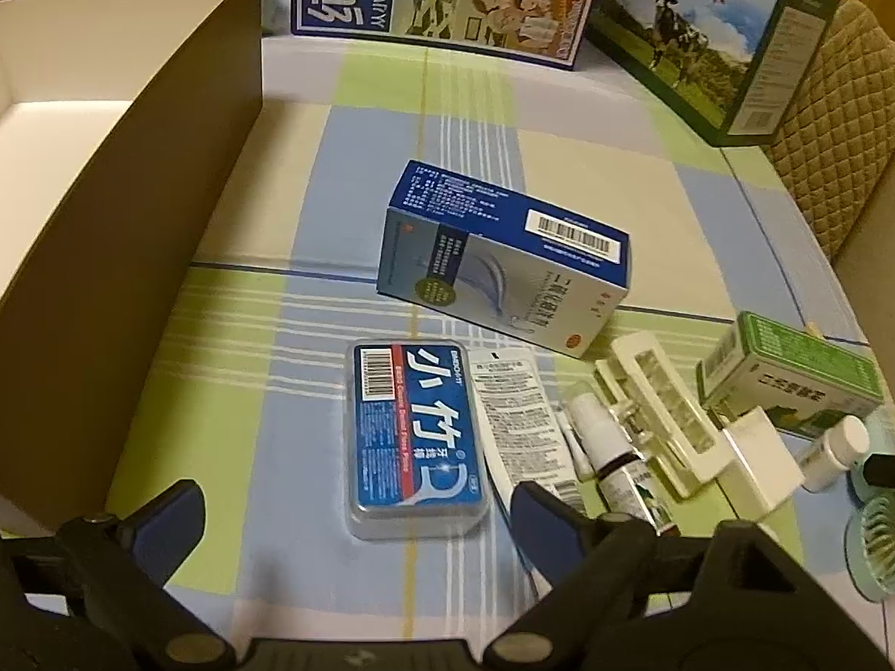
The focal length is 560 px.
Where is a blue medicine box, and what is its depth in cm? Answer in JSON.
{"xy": [505, 266], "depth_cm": 25.9}
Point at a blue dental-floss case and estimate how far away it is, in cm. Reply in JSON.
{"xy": [414, 438], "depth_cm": 21.3}
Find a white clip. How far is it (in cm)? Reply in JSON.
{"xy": [657, 416], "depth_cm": 23.8}
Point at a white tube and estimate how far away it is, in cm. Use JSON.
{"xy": [516, 416], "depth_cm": 25.0}
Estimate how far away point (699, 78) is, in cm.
42.1
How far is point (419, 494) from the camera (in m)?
0.201
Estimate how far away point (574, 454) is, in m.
0.251
